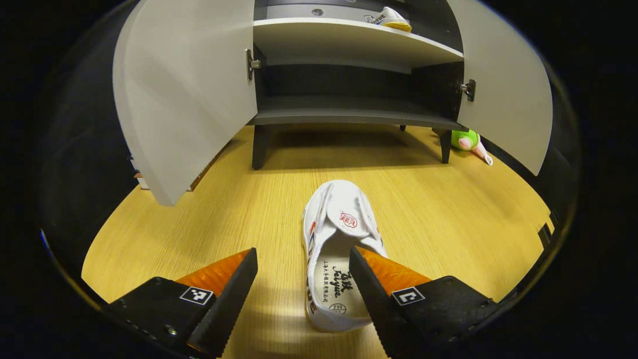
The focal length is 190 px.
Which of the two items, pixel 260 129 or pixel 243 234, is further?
pixel 260 129

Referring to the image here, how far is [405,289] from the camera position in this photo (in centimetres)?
7.5

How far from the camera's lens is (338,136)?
50.0cm

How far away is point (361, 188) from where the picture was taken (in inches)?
12.73

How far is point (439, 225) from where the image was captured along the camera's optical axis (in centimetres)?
24.3

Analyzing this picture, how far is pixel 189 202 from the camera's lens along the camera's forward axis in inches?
10.79

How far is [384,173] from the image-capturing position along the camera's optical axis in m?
0.361

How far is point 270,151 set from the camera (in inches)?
16.97

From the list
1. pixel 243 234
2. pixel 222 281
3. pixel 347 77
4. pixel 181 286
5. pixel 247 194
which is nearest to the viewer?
pixel 181 286

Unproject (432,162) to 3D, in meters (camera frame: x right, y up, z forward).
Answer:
(0.284, 0.043, 0.399)

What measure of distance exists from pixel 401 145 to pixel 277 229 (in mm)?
407

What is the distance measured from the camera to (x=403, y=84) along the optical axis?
0.469 metres

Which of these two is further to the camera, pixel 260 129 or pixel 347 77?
pixel 347 77

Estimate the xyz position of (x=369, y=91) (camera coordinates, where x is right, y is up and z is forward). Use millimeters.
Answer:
(156, 296, 479)

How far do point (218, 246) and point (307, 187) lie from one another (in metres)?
0.185

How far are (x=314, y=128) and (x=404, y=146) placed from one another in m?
0.276

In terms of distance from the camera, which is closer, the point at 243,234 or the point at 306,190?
the point at 243,234

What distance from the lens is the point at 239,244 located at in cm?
21.8

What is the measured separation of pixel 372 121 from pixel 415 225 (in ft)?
0.680

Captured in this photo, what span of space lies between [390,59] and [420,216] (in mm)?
446

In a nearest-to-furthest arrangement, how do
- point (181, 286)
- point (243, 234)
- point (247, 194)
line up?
point (181, 286)
point (243, 234)
point (247, 194)

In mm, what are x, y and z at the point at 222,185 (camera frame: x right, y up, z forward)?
(-185, -15, 320)

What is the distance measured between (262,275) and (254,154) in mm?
248
